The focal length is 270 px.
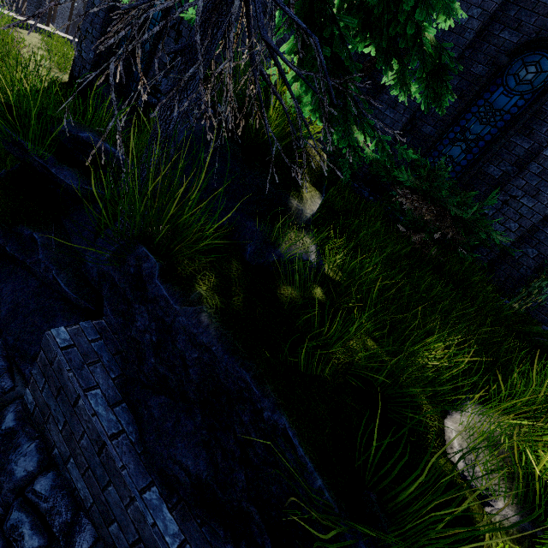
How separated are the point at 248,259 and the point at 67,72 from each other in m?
12.9

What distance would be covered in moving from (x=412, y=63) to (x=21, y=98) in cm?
422

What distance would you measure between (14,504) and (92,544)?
70 centimetres

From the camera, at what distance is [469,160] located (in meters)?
6.69

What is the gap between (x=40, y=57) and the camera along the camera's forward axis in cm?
953

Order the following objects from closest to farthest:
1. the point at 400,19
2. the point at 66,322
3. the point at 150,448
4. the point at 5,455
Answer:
1. the point at 150,448
2. the point at 5,455
3. the point at 400,19
4. the point at 66,322

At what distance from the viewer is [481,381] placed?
2.52m

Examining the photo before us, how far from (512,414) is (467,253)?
11.9 ft

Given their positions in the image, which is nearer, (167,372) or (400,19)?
(167,372)

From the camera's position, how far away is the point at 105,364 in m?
2.10

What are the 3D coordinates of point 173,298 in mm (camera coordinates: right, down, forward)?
(-686, 166, 1867)

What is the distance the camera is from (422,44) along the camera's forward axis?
2.53 meters

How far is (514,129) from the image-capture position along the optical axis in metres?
6.12

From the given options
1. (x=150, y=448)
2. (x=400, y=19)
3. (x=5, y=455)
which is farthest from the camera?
(x=400, y=19)

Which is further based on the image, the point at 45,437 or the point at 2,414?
the point at 2,414

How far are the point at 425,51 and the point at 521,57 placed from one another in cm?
598

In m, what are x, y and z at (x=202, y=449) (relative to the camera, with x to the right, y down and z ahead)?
(-0.45, 1.10, 1.72)

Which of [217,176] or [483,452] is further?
[217,176]

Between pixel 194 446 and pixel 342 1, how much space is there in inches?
160

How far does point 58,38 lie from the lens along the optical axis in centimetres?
1373

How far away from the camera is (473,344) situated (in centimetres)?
304

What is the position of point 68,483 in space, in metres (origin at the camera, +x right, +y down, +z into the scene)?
(-1.58, 1.61, 2.11)

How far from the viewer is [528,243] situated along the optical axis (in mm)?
6285
